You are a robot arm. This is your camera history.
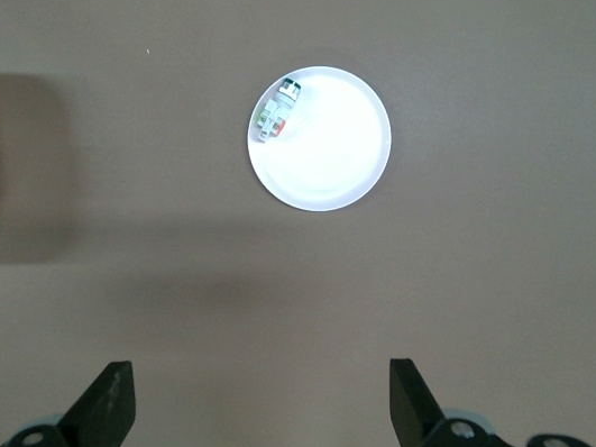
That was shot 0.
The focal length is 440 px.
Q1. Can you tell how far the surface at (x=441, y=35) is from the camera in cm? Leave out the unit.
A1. 55.9

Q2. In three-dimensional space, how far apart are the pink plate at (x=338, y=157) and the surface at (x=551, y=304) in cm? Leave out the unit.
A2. 36.0

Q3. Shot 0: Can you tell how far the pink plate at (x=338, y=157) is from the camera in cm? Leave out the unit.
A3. 57.7

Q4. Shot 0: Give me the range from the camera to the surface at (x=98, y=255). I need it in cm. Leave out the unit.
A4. 60.0

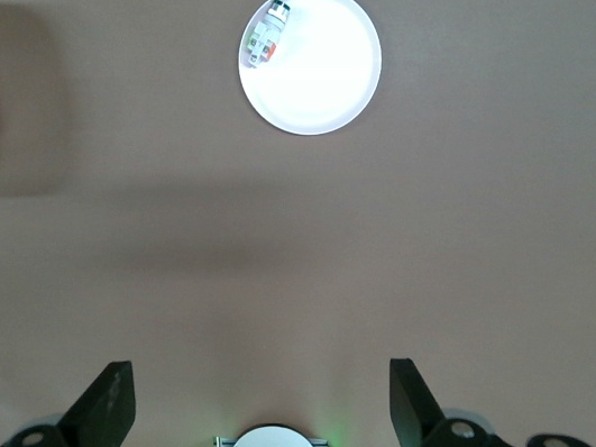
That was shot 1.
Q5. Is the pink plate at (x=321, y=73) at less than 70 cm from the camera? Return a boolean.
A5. true

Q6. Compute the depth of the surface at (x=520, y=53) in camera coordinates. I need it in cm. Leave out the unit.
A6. 56.9

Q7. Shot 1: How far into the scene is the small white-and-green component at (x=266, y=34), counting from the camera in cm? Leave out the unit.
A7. 53.2

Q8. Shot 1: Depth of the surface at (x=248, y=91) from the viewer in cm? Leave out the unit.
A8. 57.4

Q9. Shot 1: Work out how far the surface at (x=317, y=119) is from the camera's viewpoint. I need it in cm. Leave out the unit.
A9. 58.7

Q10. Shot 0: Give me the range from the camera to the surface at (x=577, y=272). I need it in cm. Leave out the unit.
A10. 60.1

